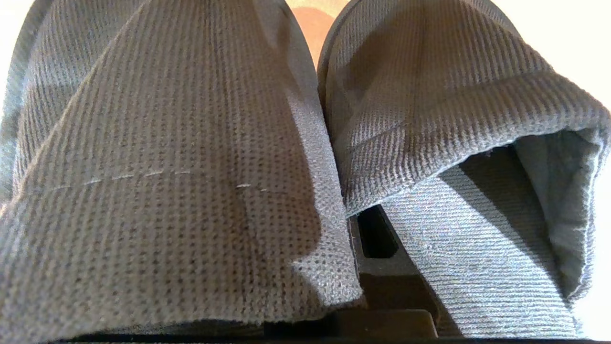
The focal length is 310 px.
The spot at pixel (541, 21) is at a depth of 34.1 cm.
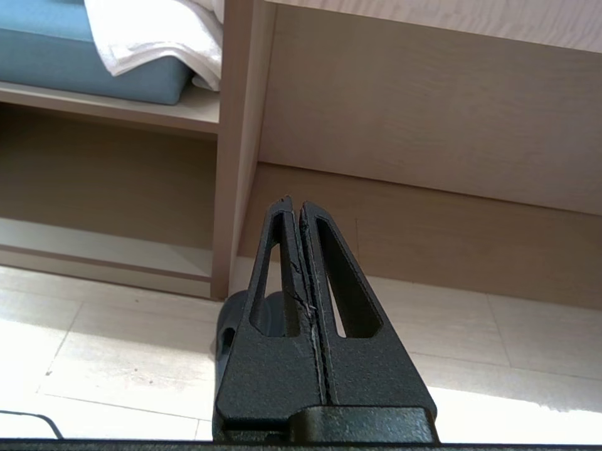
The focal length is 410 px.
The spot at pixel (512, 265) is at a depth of 110.1 cm.
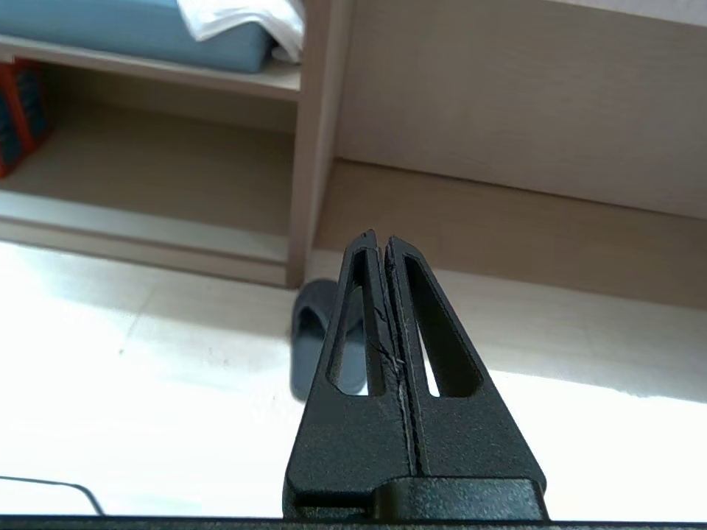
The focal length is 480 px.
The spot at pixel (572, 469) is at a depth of 79.4 cm.
